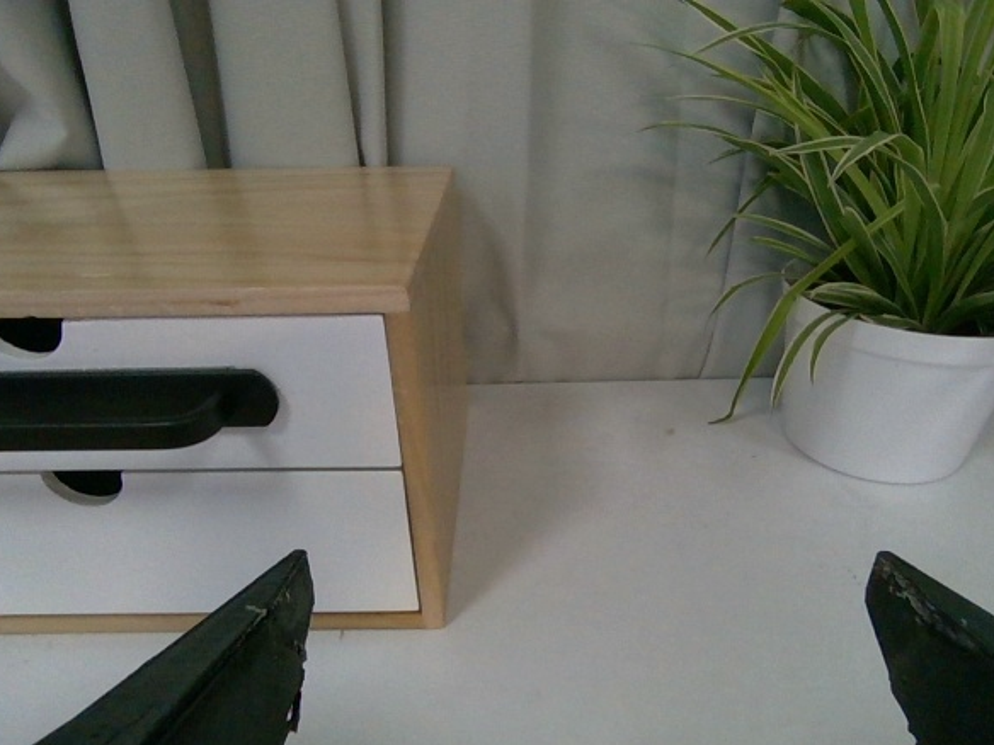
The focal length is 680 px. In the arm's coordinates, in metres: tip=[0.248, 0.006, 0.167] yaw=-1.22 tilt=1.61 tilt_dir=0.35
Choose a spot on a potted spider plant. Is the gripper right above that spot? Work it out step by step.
Potted spider plant: pixel (923, 162)
Where the gripper would land: below the picture
Offset right in the picture ≈ 0.227 m
Offset up in the picture ≈ 0.342 m
Picture right, in the arm's axes = (cos(yaw), sin(yaw)) = (cos(-1.22), sin(-1.22)) = (0.344, -0.939)
Picture up, in the arm's axes = (-sin(yaw), cos(yaw)) = (0.939, 0.344)
Move = offset right × picture right + offset up × picture up = 0.227 × (0.344, -0.939) + 0.342 × (0.939, 0.344) = (0.399, -0.096) m
Goal = tip + move = (0.248, 0.006) + (0.399, -0.096) = (0.647, -0.090) m
Length of the move = √(0.399² + (-0.096)²) = 0.410 m
Lined up (within 0.02 m)? 0.410 ≥ 0.02, so no
